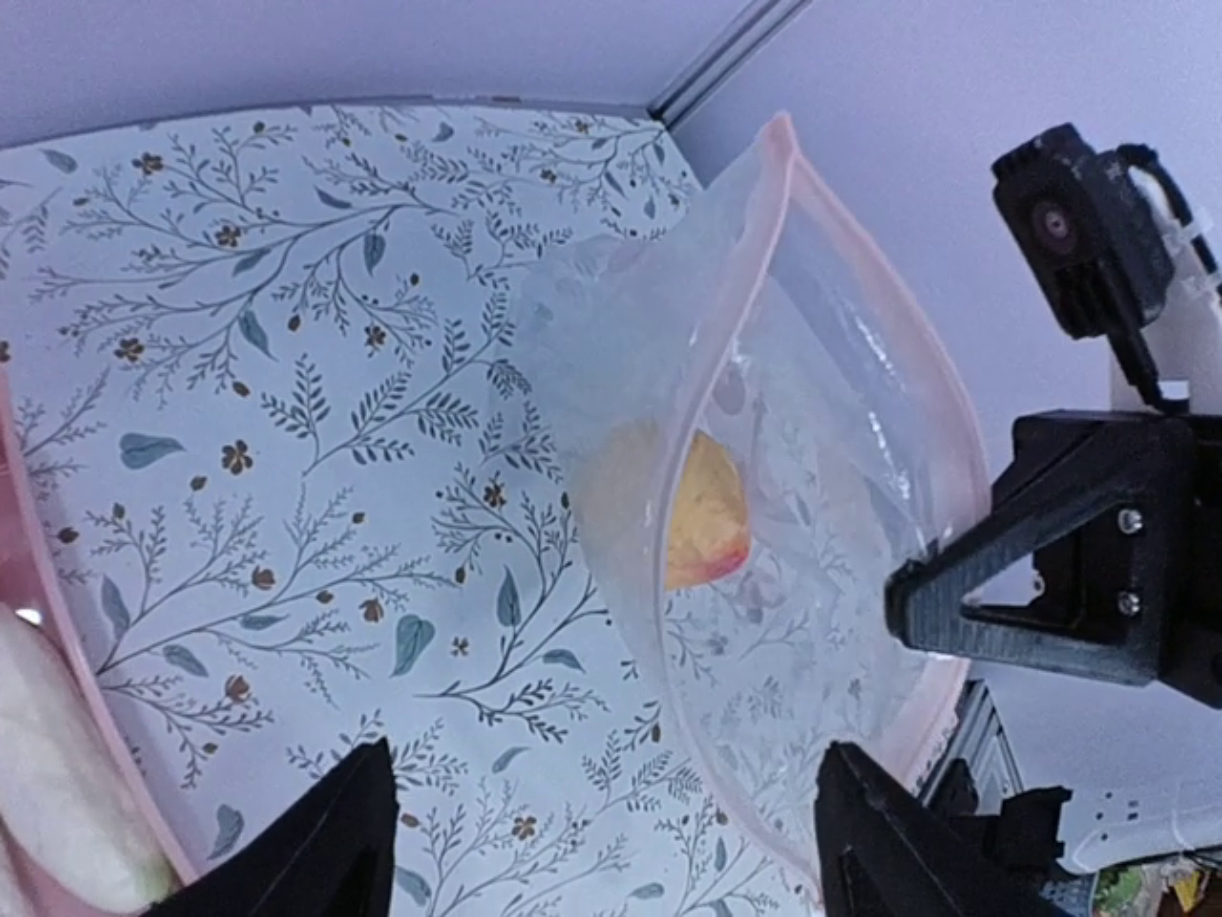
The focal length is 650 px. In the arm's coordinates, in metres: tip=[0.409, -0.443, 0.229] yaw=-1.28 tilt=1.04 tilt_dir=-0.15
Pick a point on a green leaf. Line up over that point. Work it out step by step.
Green leaf: pixel (413, 635)
Where the gripper would land: (317, 736)
Gap right in the picture: about 0.044 m
Gap up in the picture: about 0.056 m
Picture right, in the arm's axes = (cos(yaw), sin(yaw)) = (cos(-1.28), sin(-1.28)) = (0.287, -0.958)
Picture up, in the arm's axes = (-sin(yaw), cos(yaw)) = (0.958, 0.287)
Move = gap right * picture right + gap up * picture up = 0.044 * (0.287, -0.958) + 0.056 * (0.958, 0.287) = (0.066, -0.026) m
Goal = tip + move = (0.409, -0.443) + (0.066, -0.026) = (0.475, -0.469) m
Distance to move = sqrt(0.066^2 + (-0.026)^2) = 0.071 m
Lined up already (within 0.02 m)? 0.071 >= 0.02, so no
